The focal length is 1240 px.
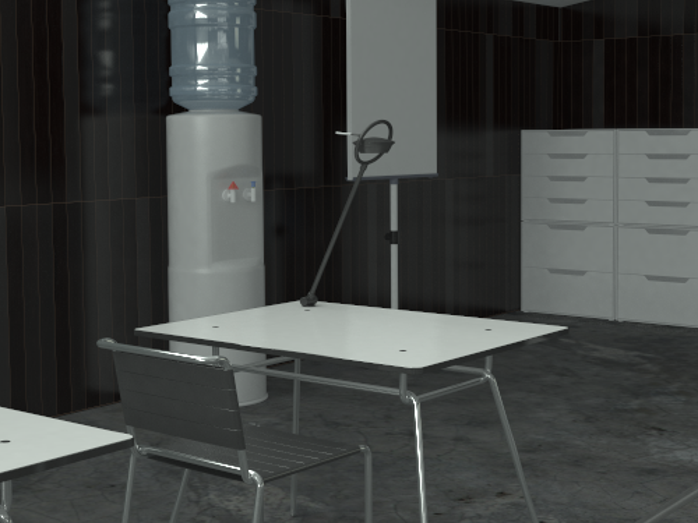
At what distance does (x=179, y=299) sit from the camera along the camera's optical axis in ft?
17.2

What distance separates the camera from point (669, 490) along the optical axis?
4074 millimetres

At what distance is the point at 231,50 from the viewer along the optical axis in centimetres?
512

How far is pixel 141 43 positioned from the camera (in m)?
5.31

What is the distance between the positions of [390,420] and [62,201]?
5.26ft

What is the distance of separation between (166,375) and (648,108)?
586cm

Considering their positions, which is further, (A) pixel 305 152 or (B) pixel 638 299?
(B) pixel 638 299

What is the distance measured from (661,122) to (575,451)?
3898 mm

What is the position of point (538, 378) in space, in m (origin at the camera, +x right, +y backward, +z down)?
(0.88, -5.87, 0.55)

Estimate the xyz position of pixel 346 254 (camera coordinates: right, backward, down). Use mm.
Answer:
(-12, -6566, -38)

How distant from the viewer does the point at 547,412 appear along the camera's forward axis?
5.18 m

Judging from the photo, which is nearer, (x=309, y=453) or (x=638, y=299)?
(x=309, y=453)

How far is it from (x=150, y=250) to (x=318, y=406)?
101 centimetres

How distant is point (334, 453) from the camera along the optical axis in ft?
9.60

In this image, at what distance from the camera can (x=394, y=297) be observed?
625 centimetres

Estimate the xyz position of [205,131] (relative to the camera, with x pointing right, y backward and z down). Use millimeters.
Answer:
(-594, -5101, -539)

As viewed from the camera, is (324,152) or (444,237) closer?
(324,152)

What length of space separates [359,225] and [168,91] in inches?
61.8

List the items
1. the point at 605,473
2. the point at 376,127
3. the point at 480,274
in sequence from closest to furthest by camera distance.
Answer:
1. the point at 605,473
2. the point at 376,127
3. the point at 480,274

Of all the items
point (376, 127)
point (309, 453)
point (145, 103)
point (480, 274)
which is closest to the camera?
point (309, 453)

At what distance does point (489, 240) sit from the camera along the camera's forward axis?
7.71 meters

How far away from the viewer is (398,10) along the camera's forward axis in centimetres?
613

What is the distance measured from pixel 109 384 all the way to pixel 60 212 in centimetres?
80
